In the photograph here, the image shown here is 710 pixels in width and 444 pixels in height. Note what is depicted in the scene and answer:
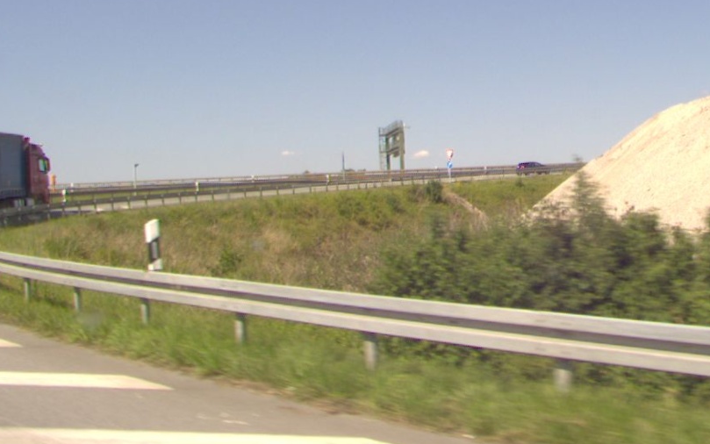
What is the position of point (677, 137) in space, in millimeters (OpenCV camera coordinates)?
(15364, -3858, 39153)

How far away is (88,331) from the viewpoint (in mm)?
10464

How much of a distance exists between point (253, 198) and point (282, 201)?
2123 millimetres

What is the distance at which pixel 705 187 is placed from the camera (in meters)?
32.7

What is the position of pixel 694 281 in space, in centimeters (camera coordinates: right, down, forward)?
(368, 63, 889)

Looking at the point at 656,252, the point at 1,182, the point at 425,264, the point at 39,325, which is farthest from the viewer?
the point at 1,182

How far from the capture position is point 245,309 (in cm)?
883

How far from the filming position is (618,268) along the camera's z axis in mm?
8960

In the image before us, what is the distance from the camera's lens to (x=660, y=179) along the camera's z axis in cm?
3648

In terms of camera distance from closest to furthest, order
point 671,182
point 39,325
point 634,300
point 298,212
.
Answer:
point 634,300
point 39,325
point 671,182
point 298,212

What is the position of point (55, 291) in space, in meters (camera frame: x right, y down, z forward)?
(-4.80, 1.09, 15.55)

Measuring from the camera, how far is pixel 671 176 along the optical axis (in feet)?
117

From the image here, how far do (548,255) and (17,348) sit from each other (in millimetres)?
5684

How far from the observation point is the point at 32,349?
9882mm

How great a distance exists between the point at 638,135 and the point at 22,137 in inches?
1284

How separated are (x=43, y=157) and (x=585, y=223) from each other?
46172 mm

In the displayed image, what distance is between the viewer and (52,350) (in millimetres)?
9733

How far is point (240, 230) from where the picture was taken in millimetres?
54890

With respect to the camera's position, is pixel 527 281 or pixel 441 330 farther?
pixel 527 281

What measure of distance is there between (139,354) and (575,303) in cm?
438

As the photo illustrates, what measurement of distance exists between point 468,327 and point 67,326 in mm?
5902

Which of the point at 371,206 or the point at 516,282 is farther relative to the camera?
the point at 371,206

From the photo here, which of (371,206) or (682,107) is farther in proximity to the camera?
(371,206)
